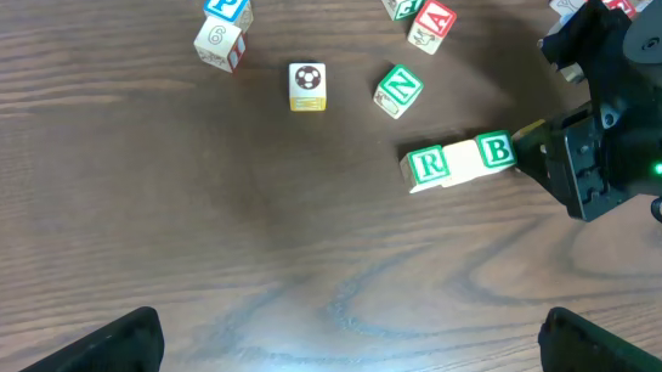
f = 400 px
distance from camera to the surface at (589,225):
34.7 centimetres.
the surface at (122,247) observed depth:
32.2 centimetres.
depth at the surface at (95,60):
35.3 centimetres.
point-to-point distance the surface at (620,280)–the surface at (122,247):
42.8 centimetres.
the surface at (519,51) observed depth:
37.8 centimetres.
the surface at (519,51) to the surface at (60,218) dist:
43.5 centimetres.
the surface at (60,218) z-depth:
32.4 centimetres.
